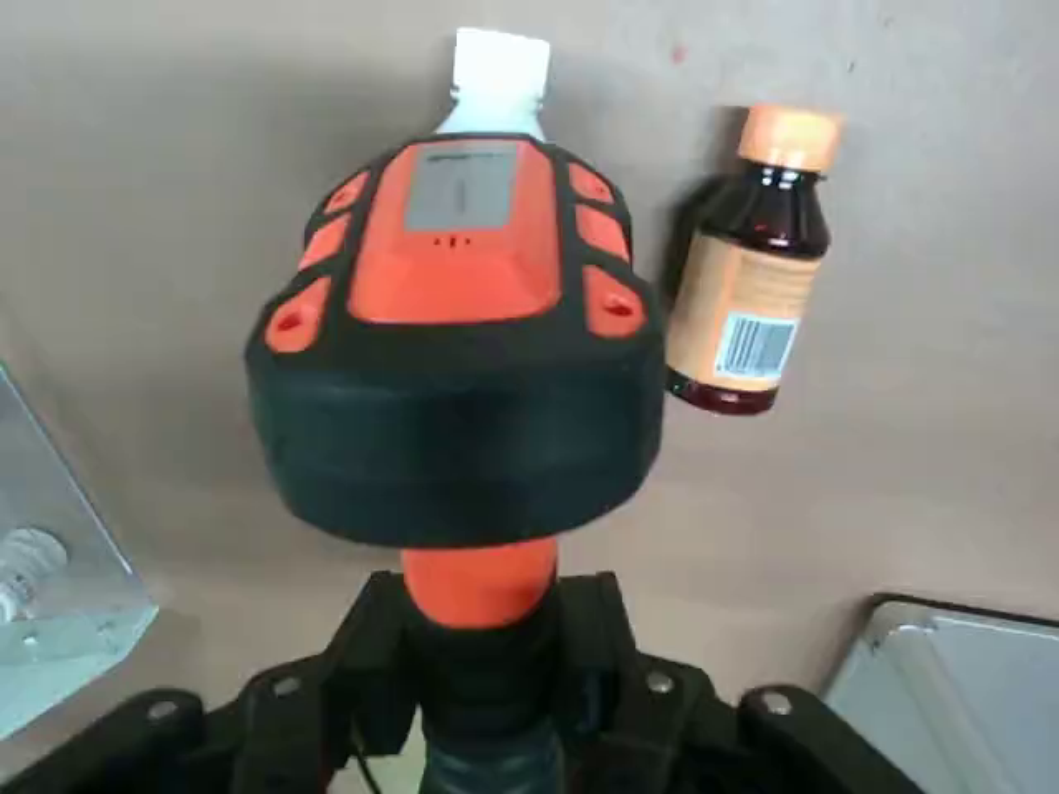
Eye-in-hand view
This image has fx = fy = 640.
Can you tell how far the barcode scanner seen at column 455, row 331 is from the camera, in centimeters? 8.0 cm.
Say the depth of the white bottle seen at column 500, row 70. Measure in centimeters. 18.7 cm.
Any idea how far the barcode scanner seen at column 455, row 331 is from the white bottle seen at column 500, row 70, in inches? 5.5 in.
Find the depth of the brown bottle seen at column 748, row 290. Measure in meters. 0.206 m.
